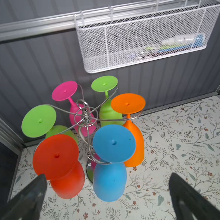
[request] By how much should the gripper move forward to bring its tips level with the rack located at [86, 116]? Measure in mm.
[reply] 186 mm
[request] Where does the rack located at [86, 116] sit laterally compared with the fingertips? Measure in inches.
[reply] left 1.8 in
